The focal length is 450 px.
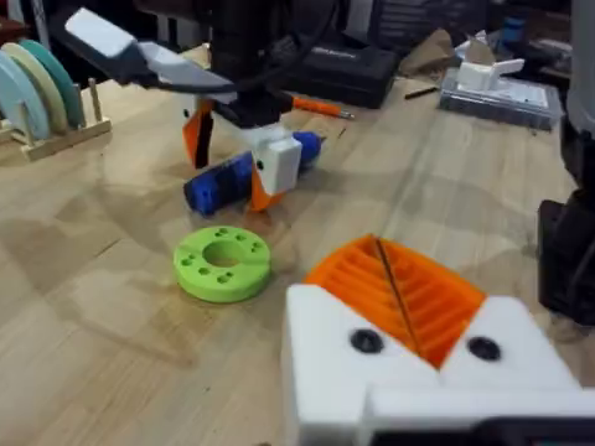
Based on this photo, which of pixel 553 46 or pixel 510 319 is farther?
pixel 553 46

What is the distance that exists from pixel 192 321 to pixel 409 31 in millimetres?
1216

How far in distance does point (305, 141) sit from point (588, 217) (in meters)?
0.305

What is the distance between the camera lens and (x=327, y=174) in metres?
0.587

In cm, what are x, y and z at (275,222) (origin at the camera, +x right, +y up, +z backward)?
(-2.4, 0.1, -48.8)

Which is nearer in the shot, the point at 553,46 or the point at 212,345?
the point at 212,345

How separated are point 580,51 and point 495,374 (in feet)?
1.144

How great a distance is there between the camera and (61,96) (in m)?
0.541

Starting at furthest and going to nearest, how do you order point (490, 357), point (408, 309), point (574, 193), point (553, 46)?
point (553, 46), point (574, 193), point (408, 309), point (490, 357)

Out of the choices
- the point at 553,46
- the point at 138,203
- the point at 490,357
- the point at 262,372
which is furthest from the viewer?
the point at 553,46

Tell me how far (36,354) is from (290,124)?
1.622 ft

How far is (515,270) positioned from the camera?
467 millimetres

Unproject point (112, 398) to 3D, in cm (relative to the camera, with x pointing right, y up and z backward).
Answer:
(-12.7, -12.0, -30.0)

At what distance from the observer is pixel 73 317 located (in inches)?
13.81

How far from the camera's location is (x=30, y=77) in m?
0.505

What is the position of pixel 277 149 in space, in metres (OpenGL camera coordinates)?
(-0.019, 0.068, -0.415)

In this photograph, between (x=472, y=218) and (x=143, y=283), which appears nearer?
(x=143, y=283)

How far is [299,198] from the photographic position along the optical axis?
532 mm

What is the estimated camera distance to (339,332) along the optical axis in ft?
0.392

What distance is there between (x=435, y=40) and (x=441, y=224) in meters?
0.638

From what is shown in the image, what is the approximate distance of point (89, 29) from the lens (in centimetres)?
36.6

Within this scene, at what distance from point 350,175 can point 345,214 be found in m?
0.094

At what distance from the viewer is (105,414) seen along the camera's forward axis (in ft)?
0.953
